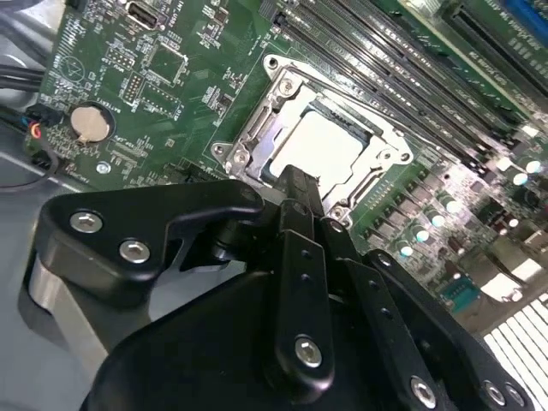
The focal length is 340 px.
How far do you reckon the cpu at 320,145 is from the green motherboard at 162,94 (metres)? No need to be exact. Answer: 0.09 m.
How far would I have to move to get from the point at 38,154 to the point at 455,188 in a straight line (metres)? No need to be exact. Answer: 0.25 m.
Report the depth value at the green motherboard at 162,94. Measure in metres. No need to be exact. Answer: 0.18 m.
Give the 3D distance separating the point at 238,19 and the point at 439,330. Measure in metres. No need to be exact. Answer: 0.16 m.
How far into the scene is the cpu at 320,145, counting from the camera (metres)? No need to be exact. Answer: 0.19 m.
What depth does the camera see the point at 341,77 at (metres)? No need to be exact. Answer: 0.18 m.
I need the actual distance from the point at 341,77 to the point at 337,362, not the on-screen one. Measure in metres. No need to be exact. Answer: 0.15 m.
